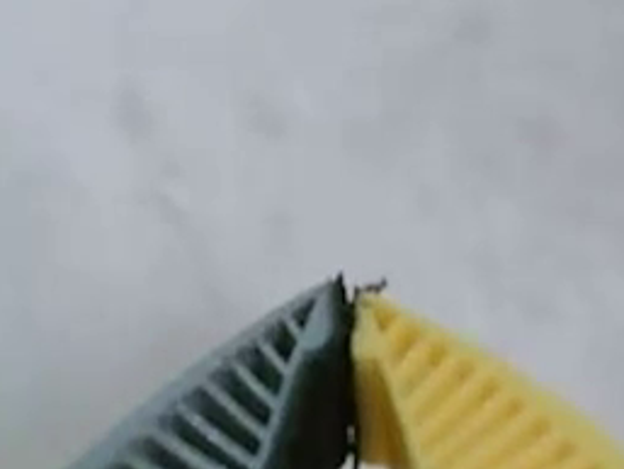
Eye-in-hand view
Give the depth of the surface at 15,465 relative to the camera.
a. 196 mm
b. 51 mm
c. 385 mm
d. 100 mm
a. 196 mm
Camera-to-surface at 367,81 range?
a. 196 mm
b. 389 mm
a. 196 mm
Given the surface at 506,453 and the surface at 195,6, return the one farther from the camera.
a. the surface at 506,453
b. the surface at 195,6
b. the surface at 195,6
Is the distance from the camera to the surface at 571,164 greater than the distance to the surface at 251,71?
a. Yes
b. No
b. No
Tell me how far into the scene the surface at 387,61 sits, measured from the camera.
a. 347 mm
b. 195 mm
b. 195 mm
